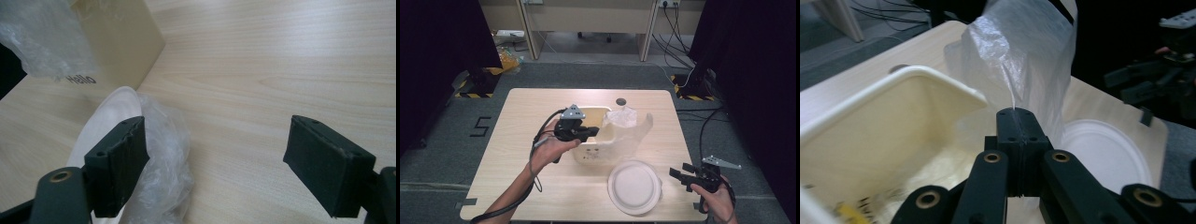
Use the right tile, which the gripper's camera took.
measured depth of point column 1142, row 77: 0.35 meters
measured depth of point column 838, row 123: 0.18 meters
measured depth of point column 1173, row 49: 0.31 meters
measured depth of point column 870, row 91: 0.20 meters
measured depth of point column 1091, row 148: 0.32 meters
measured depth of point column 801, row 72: 1.28 meters
